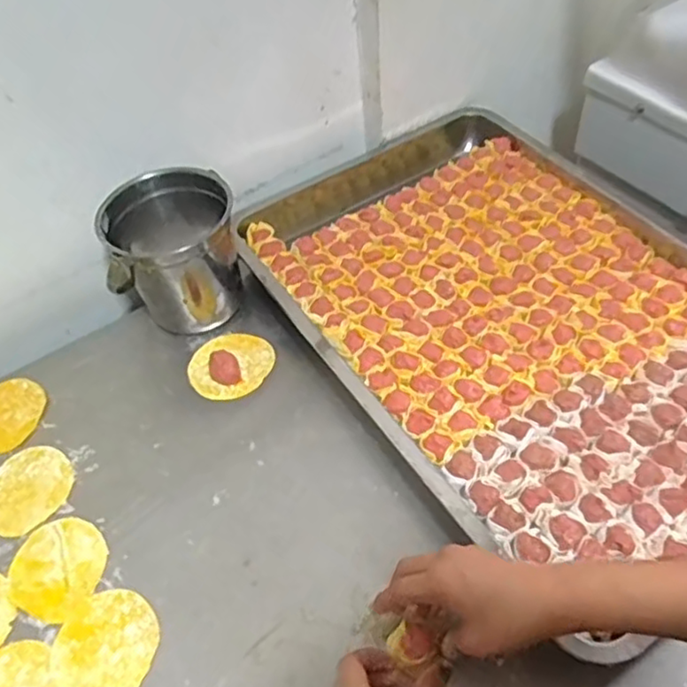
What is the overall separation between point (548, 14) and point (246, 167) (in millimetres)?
431

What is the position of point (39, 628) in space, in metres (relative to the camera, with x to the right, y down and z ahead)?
(-0.240, 0.225, 0.518)

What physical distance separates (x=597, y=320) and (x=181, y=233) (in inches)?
17.36

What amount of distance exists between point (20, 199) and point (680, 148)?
72.1cm

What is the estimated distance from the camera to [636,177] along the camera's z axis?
83.4 cm

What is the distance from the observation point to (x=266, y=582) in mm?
529

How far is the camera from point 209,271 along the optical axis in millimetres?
668

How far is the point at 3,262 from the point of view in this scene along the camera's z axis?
0.66 meters

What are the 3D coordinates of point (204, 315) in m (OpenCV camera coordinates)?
(-0.147, -0.030, 0.698)

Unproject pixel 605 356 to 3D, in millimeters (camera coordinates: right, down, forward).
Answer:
(243, 12, 607)

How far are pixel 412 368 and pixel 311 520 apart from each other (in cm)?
16.6

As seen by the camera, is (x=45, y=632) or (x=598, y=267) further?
(x=598, y=267)

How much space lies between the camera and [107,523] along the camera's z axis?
0.57m

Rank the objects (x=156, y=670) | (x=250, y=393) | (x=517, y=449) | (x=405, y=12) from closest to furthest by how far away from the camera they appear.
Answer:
1. (x=156, y=670)
2. (x=517, y=449)
3. (x=250, y=393)
4. (x=405, y=12)

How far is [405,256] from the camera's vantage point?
2.328 ft

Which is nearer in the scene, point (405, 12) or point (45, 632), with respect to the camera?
point (45, 632)

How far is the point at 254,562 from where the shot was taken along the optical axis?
541mm

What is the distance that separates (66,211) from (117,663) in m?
0.43

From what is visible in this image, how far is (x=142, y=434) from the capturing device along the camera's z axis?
24.82 inches

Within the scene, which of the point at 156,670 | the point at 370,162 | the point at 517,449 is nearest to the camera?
the point at 156,670

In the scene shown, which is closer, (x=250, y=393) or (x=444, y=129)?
(x=250, y=393)

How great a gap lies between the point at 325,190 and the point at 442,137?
17.6cm

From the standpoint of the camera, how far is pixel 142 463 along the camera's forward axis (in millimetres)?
611
